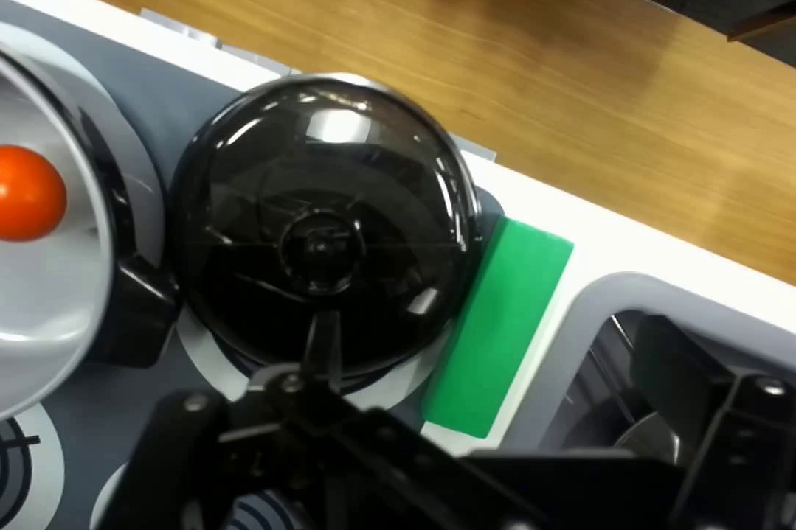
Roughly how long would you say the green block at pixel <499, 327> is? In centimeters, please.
8.8 centimeters
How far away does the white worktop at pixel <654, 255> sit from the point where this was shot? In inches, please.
8.8 inches
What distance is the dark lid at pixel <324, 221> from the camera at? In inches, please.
8.0 inches
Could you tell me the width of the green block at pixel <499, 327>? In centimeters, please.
2.9 centimeters
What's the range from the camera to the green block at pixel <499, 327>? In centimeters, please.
21.5 centimeters
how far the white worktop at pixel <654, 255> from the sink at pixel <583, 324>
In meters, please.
0.041 meters
